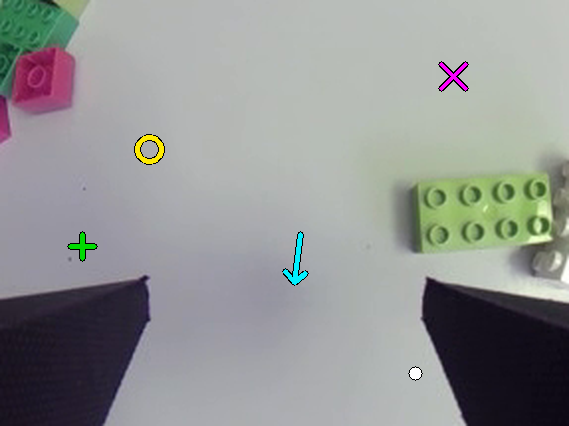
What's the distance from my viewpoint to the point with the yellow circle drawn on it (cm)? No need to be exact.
23
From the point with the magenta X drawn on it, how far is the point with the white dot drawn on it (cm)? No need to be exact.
14
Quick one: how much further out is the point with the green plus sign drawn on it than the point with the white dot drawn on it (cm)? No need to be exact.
3
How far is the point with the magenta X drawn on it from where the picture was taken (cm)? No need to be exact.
21
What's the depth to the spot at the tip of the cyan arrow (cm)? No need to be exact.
21
